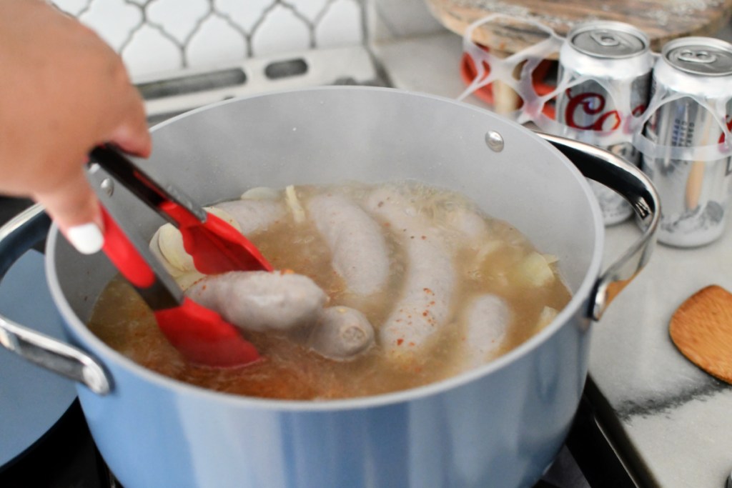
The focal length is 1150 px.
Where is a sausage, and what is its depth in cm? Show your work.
Location: (419, 278)
Opposite edges: (407, 196), (420, 348)
Apparent size = √((420 - 407)² + (348 - 196)²) = 153 px
True size ≈ 8.9 cm
Distance from the camera = focal length × true size / apparent size = 1150 × 8.9 / 153 = 66.9 cm
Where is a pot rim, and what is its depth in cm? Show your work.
Location: (348, 402)
Opposite edges: (81, 336), (599, 266)
Apparent size = √((599 - 81)² + (336 - 266)²) = 523 px
True size ≈ 23.3 cm
Distance from the camera = focal length × true size / apparent size = 1150 × 23.3 / 523 = 51.2 cm
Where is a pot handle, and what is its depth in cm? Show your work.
Location: (637, 201)
Opposite edges: (602, 149), (629, 282)
Apparent size = √((629 - 602)² + (282 - 149)²) = 136 px
True size ≈ 7.2 cm
Distance from the camera = focal length × true size / apparent size = 1150 × 7.2 / 136 = 60.9 cm
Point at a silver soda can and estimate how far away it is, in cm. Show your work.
Location: (596, 101)
Opposite edges: (603, 21), (609, 224)
Apparent size = √((609 - 603)² + (224 - 21)²) = 203 px
True size ≈ 13.3 cm
Distance from the camera = focal length × true size / apparent size = 1150 × 13.3 / 203 = 75.3 cm
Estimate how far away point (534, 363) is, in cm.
52.2
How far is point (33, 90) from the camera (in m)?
0.495
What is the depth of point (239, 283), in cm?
60.0
